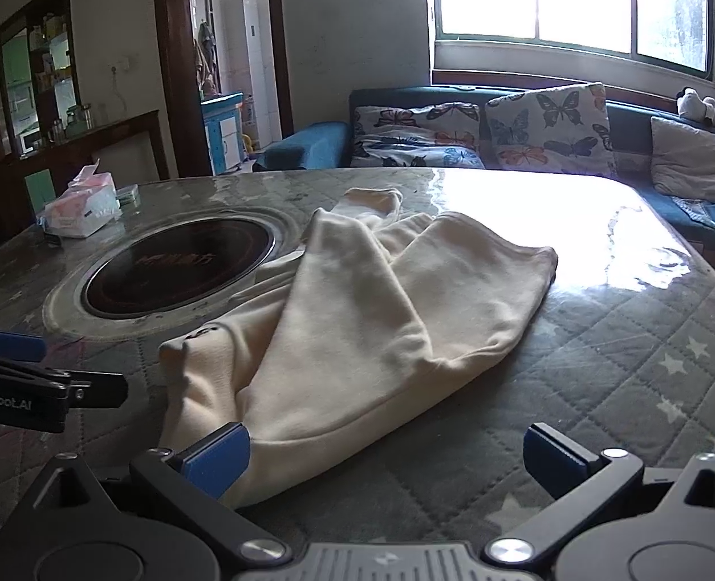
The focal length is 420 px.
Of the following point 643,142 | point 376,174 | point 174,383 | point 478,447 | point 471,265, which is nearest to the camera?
point 478,447

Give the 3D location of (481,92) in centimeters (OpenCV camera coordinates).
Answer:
(59.1, -98.9, 186.3)

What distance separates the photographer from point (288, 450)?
18.5 centimetres

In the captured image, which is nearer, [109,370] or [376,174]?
[109,370]

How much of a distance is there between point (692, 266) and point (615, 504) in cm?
42.1

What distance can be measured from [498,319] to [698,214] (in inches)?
67.20

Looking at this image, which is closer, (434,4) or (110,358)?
(110,358)

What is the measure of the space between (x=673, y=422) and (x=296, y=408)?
0.22m

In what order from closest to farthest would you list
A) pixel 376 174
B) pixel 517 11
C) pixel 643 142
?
1. pixel 376 174
2. pixel 643 142
3. pixel 517 11

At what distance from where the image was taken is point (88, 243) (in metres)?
0.55

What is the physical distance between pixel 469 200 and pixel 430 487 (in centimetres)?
41.3

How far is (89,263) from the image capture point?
484 mm

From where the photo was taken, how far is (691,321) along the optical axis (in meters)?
0.27

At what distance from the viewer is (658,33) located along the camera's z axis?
1952 mm

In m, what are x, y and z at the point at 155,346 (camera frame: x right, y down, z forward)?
(-0.162, 0.041, 0.308)

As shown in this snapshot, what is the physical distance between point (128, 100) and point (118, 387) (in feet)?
9.48

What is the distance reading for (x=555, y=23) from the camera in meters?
2.19

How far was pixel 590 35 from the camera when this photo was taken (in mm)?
2150

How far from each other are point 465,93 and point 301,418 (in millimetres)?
2041

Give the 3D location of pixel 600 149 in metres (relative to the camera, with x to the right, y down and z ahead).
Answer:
(1.126, -0.693, 1.684)

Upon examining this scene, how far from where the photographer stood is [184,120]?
2.44m

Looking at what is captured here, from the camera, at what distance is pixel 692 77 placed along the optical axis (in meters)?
1.93

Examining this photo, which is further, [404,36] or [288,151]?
[404,36]
